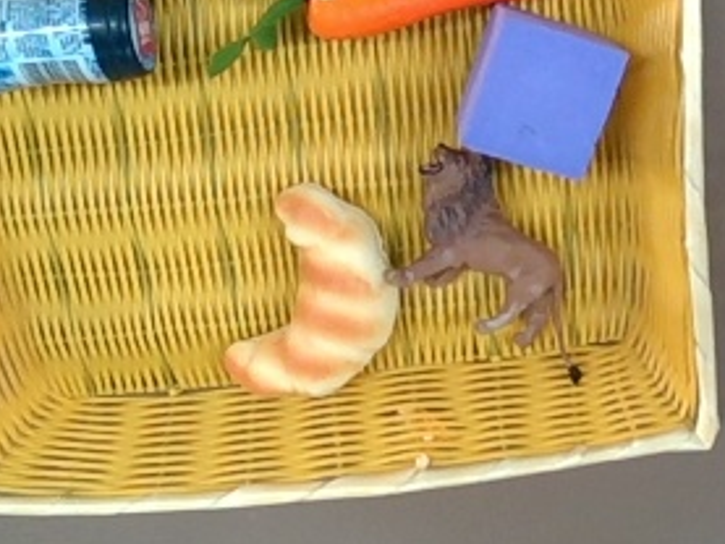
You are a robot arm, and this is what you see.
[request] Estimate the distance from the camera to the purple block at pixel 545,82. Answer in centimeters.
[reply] 45.1 cm
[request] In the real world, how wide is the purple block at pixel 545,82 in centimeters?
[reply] 6.3 cm
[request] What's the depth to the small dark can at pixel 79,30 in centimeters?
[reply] 44.7 cm
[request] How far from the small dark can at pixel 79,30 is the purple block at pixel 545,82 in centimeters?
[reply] 20.8 cm
